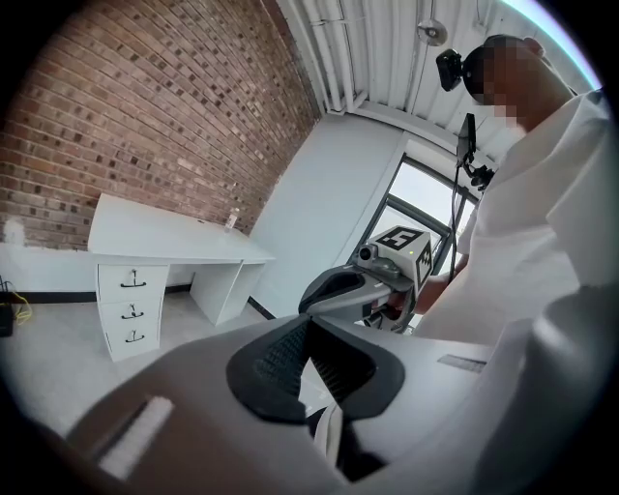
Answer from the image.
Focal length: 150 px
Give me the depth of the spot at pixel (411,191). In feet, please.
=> ~5.1 feet
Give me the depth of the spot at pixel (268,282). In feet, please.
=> ~5.4 feet
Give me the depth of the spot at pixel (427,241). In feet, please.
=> ~0.5 feet
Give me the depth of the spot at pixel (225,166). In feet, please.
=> ~3.4 feet
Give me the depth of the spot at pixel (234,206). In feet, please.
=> ~4.4 feet
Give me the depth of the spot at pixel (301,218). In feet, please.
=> ~5.2 feet
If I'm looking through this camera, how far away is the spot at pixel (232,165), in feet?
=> ~3.6 feet
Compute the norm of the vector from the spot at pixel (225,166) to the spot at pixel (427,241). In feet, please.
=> ~4.6 feet
